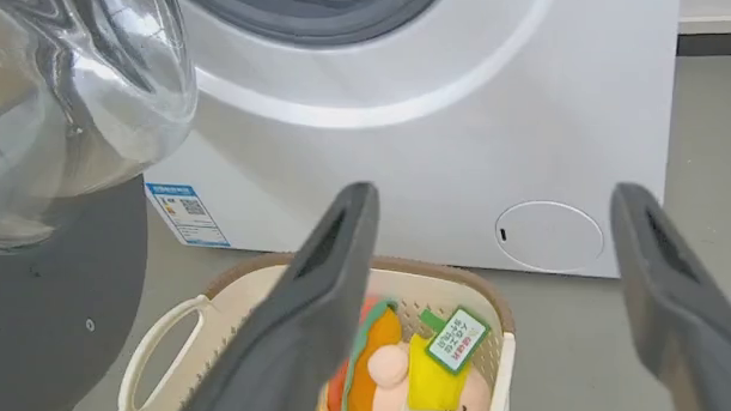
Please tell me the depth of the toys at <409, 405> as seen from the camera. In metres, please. 0.510 m
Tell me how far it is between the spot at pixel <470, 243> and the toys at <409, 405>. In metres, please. 0.204 m
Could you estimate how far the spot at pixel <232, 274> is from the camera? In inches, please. 23.8 in
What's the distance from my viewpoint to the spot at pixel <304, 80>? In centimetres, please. 58.6 cm
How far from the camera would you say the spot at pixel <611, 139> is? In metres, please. 0.484 m
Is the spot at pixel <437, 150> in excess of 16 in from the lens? yes
